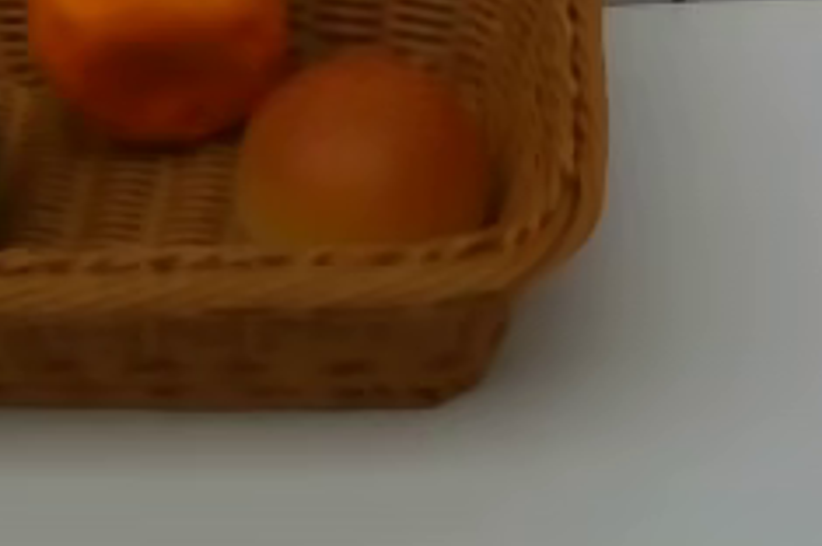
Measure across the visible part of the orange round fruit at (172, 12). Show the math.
Actual size: about 7.0 cm
Edge pixels: (29, 12), (285, 12)
Apparent size = 285 - 29 = 256 px
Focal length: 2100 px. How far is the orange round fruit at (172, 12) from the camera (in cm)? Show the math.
Depth = focal length * actual size / apparent size = 2100 * 7.0 / 256 = 57.4 cm
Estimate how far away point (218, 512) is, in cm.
52.2
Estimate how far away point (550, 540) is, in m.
0.51
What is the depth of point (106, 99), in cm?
59.3
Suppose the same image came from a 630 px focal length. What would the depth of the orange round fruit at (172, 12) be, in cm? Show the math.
Depth = focal length * actual size / apparent size = 630 * 7.0 / 256 = 17.2 cm
